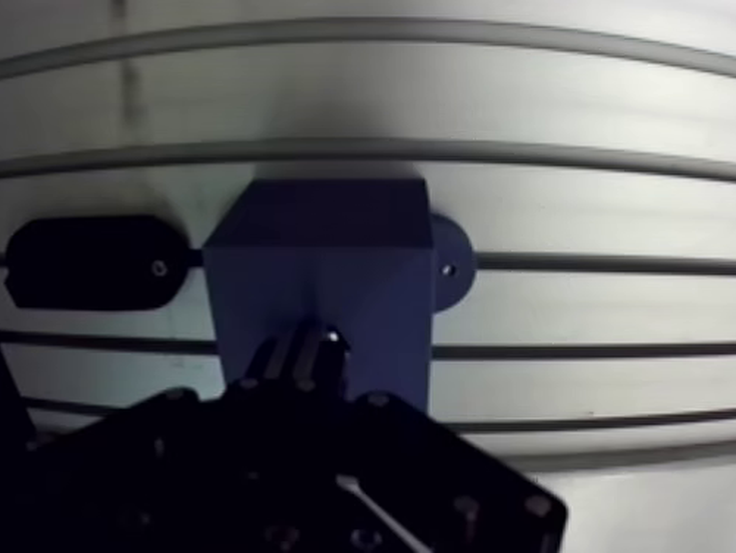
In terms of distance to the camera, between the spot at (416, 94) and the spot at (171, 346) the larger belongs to the spot at (171, 346).
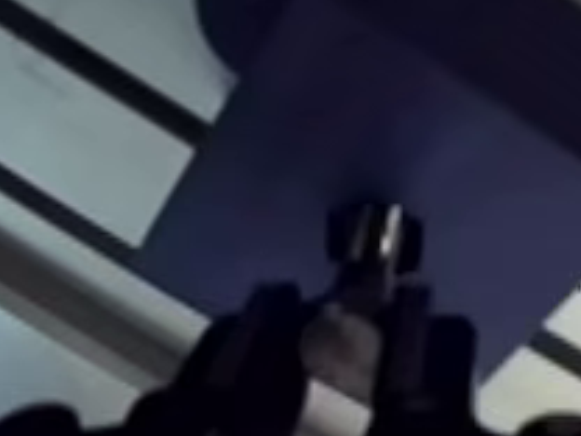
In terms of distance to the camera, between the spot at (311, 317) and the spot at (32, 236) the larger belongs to the spot at (32, 236).
